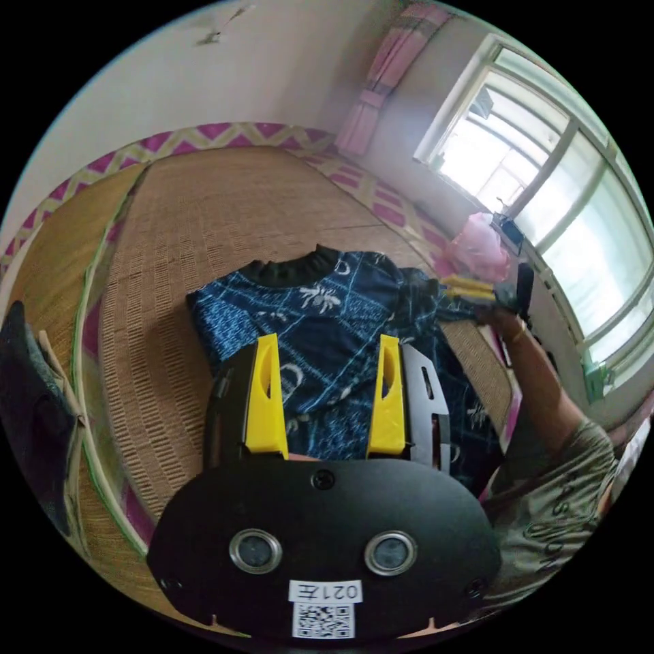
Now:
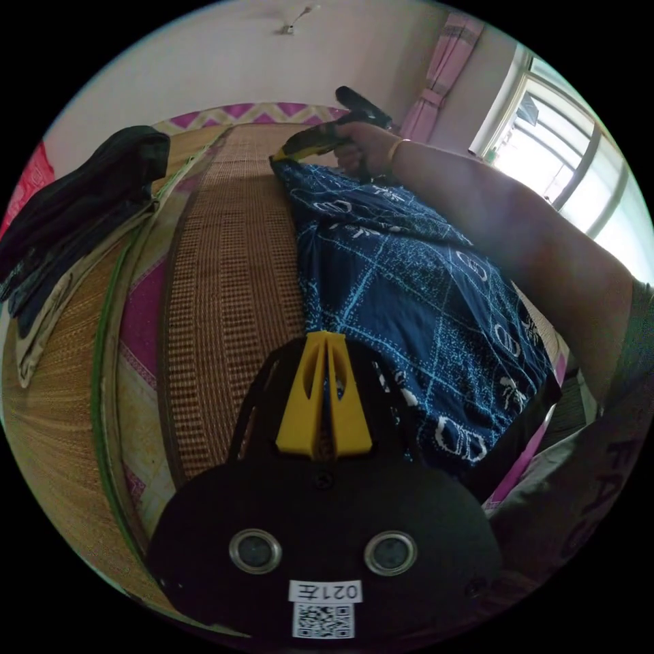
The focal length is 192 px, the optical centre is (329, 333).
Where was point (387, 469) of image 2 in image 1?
on the gripper
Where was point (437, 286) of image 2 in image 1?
hidden
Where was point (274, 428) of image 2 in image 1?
on the gripper
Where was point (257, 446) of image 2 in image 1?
on the gripper
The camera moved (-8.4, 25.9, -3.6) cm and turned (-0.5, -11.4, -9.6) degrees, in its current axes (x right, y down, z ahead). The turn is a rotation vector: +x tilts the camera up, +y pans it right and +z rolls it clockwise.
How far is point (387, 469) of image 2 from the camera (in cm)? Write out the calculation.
Same point in image 1: it moves with the camera, so can't triangulate
Estimated depth ≈ 4.8 cm
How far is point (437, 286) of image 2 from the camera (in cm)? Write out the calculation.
Same point in image 1: hidden, so can't triangulate
Estimated depth ≈ 24.3 cm
